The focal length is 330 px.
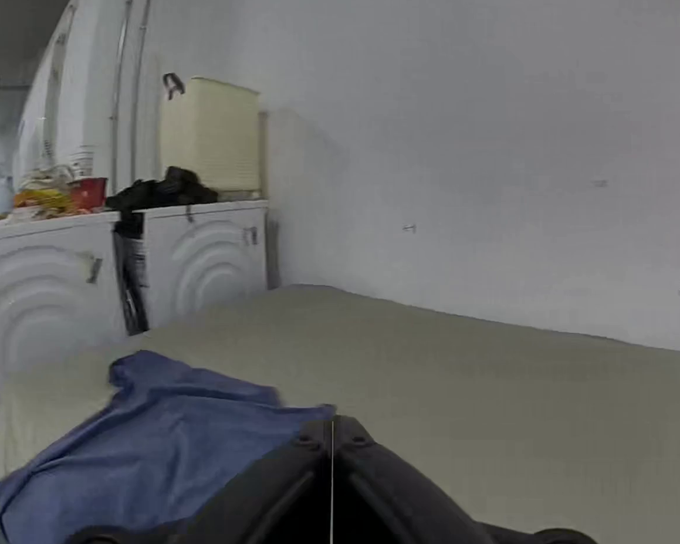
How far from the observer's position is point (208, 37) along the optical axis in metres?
1.608

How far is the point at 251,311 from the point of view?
1.037m

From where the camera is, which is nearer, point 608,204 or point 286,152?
point 608,204

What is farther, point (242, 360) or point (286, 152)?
point (286, 152)

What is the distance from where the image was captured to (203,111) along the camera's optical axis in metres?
1.102

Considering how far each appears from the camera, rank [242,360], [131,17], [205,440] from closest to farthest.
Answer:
[205,440] → [242,360] → [131,17]

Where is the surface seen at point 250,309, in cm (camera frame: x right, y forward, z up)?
(-29.0, 104.9, -12.1)

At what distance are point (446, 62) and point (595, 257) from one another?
0.816m

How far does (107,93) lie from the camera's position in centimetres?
135.3

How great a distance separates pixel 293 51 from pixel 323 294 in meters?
1.105

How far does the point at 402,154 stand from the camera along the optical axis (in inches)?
44.86

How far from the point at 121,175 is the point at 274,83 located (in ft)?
3.177

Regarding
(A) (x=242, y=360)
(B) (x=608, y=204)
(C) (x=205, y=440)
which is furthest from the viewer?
(B) (x=608, y=204)

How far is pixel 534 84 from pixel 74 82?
225.0 cm

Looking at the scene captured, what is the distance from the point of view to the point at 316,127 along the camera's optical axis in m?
1.311

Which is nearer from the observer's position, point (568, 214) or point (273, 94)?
point (568, 214)

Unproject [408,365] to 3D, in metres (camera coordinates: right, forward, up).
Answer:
(0.152, 0.712, -0.208)

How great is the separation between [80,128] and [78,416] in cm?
160.0

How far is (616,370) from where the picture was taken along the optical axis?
610mm

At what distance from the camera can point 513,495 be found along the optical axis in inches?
13.12

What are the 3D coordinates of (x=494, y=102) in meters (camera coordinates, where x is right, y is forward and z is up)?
(0.506, 0.929, 0.552)

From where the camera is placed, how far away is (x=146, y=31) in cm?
142.4

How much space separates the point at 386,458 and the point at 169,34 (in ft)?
7.790
